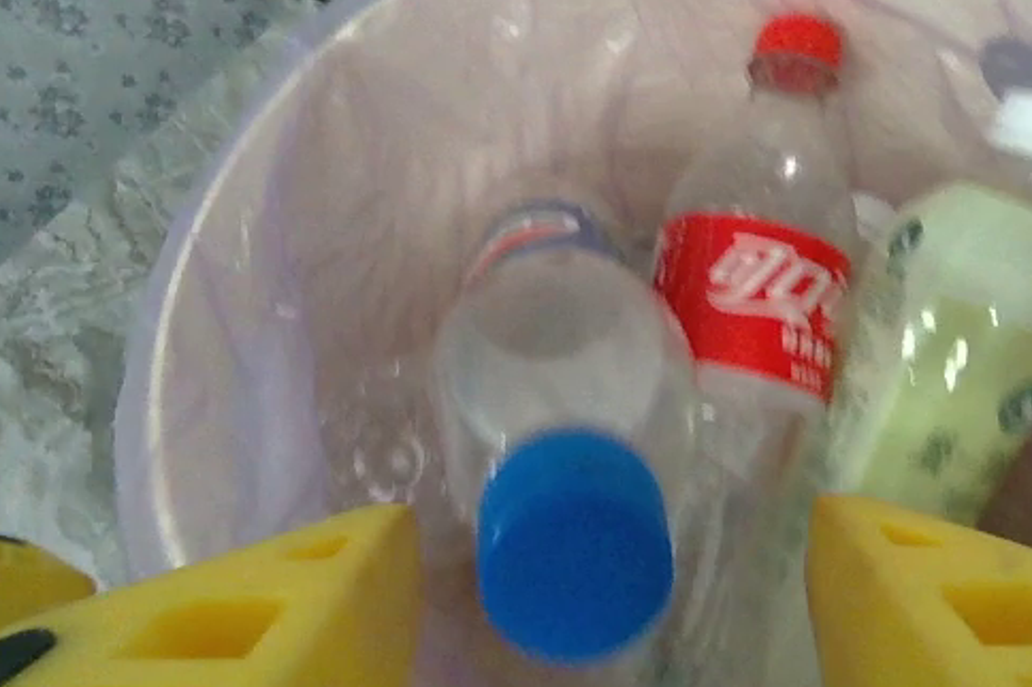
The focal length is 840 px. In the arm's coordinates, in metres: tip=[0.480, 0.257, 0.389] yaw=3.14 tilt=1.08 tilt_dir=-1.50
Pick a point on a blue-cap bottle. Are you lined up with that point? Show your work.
Blue-cap bottle: at (563, 459)
Where the gripper would land if lowered straight down: (641, 592)
Offset right in the image ~ -0.009 m
Offset up in the image ~ 0.017 m
Image right, in the arm's axes = (cos(yaw), sin(yaw)) = (cos(3.14), sin(3.14)) = (-1.000, 0.002)
Image up, in the arm's axes = (-sin(yaw), cos(yaw)) = (-0.002, -1.000)
Move = offset right * image right + offset up * image up = -0.009 * (-1.000, 0.002) + 0.017 * (-0.002, -1.000) = (0.009, -0.017) m
Goal = tip + move = (0.480, 0.257) + (0.009, -0.017) = (0.489, 0.240) m
Distance to move = sqrt(0.009**2 + (-0.017)**2) = 0.019 m
Lined up (within 0.02 m)? 0.019 < 0.02, so yes
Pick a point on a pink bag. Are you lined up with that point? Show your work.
Pink bag: at (348, 139)
Where the gripper would land if lowered straight down: (641, 592)
Offset right in the image ~ -0.090 m
Offset up in the image ~ 0.147 m
Image right, in the arm's axes = (cos(yaw), sin(yaw)) = (cos(3.14), sin(3.14)) = (-1.000, 0.002)
Image up, in the arm's axes = (-sin(yaw), cos(yaw)) = (-0.002, -1.000)
Move = offset right * image right + offset up * image up = -0.090 * (-1.000, 0.002) + 0.147 * (-0.002, -1.000) = (0.090, -0.147) m
Goal = tip + move = (0.480, 0.257) + (0.090, -0.147) = (0.570, 0.110) m
Distance to move = sqrt(0.090**2 + (-0.147)**2) = 0.172 m
Lined up (within 0.02 m)? 0.172 >= 0.02, so no
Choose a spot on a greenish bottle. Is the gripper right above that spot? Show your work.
Greenish bottle: at (977, 333)
Where the gripper would land if lowered straight down: (641, 592)
Offset right in the image ~ 0.080 m
Offset up in the image ~ 0.075 m
Image right, in the arm's axes = (cos(yaw), sin(yaw)) = (cos(3.14), sin(3.14)) = (-1.000, 0.002)
Image up, in the arm's axes = (-sin(yaw), cos(yaw)) = (-0.002, -1.000)
Move = offset right * image right + offset up * image up = 0.080 * (-1.000, 0.002) + 0.075 * (-0.002, -1.000) = (-0.080, -0.075) m
Goal = tip + move = (0.480, 0.257) + (-0.080, -0.075) = (0.400, 0.182) m
Distance to move = sqrt((-0.080)**2 + (-0.075)**2) = 0.110 m
Lined up (within 0.02 m)? 0.110 >= 0.02, so no
